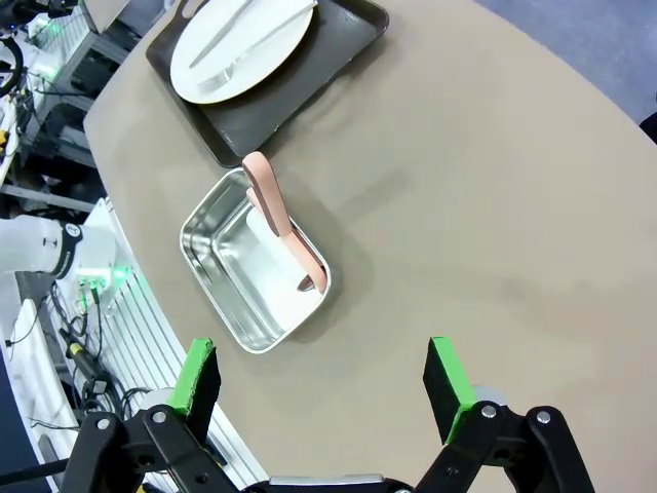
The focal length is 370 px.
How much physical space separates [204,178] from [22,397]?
41.40 inches

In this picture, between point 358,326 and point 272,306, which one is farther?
point 272,306

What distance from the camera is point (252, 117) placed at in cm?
46.9

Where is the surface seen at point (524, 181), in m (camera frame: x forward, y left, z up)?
(0.334, -0.194, 0.071)

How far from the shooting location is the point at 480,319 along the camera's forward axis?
33.7 cm

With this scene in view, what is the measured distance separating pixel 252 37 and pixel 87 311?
0.65 m

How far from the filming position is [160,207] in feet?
1.70

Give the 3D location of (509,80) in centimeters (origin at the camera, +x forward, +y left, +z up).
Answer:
(34.8, -19.8, 18.9)

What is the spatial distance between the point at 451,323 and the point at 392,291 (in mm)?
68

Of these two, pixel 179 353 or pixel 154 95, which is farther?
pixel 179 353

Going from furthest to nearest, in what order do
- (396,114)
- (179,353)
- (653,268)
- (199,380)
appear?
(179,353) > (396,114) > (653,268) > (199,380)

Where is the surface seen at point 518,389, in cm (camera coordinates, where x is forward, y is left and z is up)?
(31.2, -18.2, -13.2)

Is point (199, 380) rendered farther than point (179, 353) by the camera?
No

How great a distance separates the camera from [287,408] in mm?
400

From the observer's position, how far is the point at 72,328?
77.4cm

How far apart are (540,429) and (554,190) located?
312mm

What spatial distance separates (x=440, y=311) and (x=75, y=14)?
80.53 inches

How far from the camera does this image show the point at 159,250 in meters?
0.51

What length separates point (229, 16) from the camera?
0.51m

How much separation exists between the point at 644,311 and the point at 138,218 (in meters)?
0.68

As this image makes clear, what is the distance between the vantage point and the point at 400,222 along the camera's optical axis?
0.38 m

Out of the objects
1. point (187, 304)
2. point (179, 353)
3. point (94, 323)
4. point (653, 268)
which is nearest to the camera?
point (653, 268)

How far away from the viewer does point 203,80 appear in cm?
50.3
